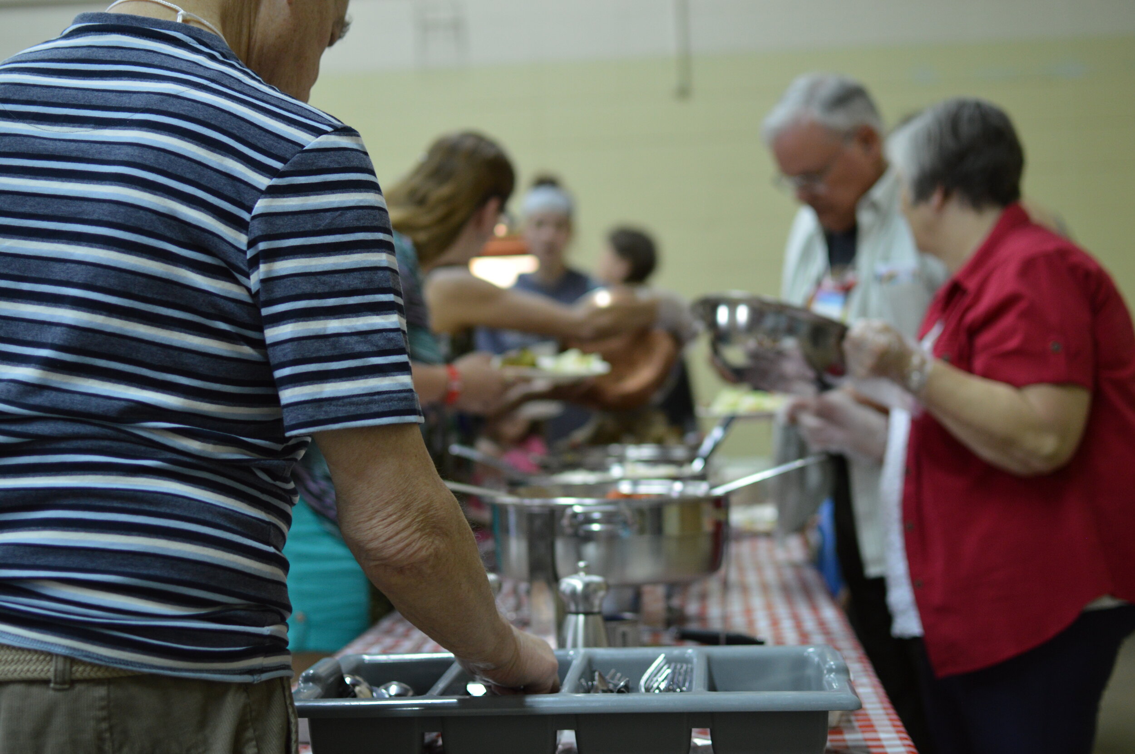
Judging by eye, the metal serving pot at x=616, y=527 is 1.9 m from the camera.
The extra depth of the gray haired man at x=849, y=287 over the gray cutlery bin at x=599, y=723 is 1.2 m.
The vector from the eyeglasses at x=811, y=177 to the gray cutlery bin at x=599, y=723 has a length of 1.4 m.
